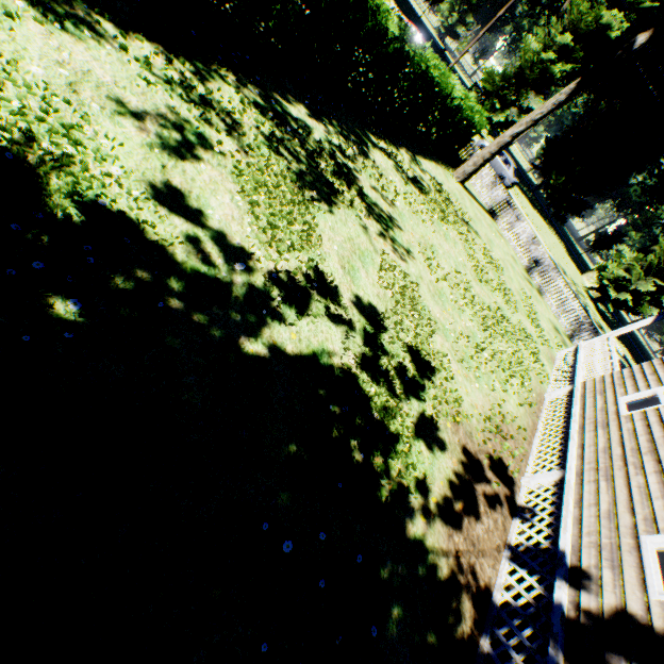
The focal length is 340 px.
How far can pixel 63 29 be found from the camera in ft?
14.6

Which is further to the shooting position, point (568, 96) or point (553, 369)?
point (568, 96)

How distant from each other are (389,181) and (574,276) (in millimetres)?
37920

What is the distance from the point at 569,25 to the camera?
30.0 meters

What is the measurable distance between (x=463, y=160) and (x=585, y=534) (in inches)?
783

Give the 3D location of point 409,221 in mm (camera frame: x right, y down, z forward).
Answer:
(2262, -3255, 10045)

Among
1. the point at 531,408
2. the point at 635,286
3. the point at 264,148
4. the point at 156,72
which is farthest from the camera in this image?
the point at 635,286

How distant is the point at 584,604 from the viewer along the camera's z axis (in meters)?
4.25

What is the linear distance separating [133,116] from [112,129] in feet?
1.66

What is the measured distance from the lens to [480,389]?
8137 millimetres

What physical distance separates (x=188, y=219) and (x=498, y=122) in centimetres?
4253

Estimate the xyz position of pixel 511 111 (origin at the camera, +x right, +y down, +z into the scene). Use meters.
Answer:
(17.80, -22.00, 33.98)

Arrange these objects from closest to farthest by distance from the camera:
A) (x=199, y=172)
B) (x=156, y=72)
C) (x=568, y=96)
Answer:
(x=199, y=172)
(x=156, y=72)
(x=568, y=96)

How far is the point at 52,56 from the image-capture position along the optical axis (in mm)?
4132

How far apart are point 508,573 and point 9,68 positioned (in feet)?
31.5

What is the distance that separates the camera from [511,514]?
21.5 ft

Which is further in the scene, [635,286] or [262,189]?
[635,286]

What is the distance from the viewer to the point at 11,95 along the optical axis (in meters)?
3.56

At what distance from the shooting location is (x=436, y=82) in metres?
13.0

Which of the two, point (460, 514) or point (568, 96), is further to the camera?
point (568, 96)

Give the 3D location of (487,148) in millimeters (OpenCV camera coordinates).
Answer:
(7522, -8895, 16515)

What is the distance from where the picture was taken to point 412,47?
10736 millimetres

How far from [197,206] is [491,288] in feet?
35.9
